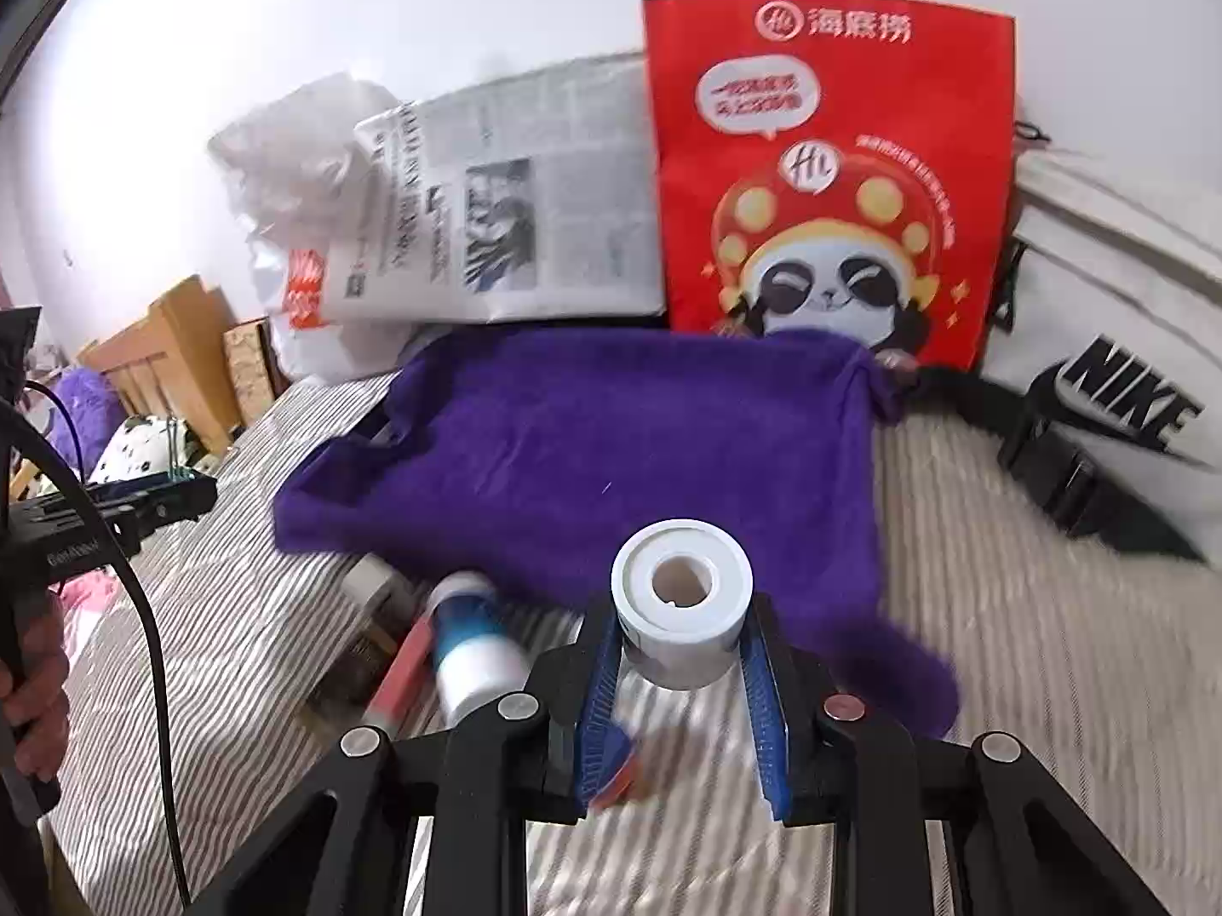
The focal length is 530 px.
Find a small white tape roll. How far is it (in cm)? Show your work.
Location: (681, 577)
Opposite edges: (620, 619), (753, 587)
Apparent size = √((753 - 620)² + (619 - 587)²) = 137 px
Real size ≈ 2.7 cm
Depth = focal length · real size / apparent size = 530 · 2.7 / 137 = 10.4 cm
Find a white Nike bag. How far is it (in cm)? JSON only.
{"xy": [1127, 357], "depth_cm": 21.7}
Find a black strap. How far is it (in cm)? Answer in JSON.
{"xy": [1060, 477], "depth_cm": 23.8}
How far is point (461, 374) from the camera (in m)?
0.392
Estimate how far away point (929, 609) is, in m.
0.221
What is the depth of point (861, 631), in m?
0.181
